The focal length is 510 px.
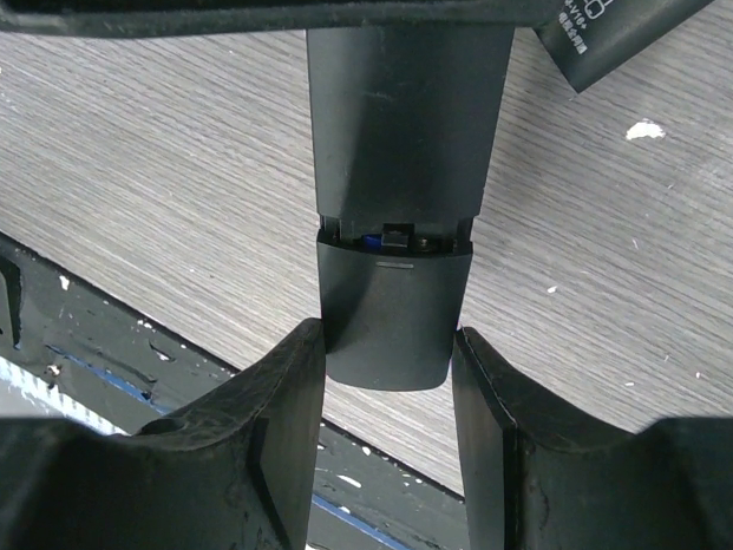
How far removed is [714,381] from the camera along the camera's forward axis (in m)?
0.176

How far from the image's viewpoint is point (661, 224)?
0.159 metres

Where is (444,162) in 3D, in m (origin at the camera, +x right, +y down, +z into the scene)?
(0.017, -0.025, 0.112)

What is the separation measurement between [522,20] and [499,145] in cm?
9.0

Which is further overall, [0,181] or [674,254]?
[0,181]

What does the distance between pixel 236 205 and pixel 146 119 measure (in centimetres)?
5.2

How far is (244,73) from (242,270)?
8.9 cm

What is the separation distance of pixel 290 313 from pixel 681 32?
18.5 cm

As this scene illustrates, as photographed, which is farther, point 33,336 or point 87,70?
point 33,336

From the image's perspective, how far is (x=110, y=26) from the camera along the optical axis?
0.068m

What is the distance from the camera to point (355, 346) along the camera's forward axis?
143 millimetres

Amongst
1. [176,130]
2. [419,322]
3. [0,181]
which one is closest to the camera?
[419,322]

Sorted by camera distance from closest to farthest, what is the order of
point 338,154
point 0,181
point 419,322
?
point 338,154 < point 419,322 < point 0,181

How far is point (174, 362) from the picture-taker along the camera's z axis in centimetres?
29.6

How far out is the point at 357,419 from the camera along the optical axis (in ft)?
0.853

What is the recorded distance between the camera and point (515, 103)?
0.161 meters

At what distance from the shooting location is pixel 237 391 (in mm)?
92

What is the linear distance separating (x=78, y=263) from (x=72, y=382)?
0.101 metres

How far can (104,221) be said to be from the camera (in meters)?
0.265

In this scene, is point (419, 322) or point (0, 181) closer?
point (419, 322)

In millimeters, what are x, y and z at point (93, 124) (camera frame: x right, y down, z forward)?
(-122, -68, 237)

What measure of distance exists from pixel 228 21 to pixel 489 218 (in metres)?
0.128

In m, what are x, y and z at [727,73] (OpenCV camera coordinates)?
(0.101, -0.056, 0.134)
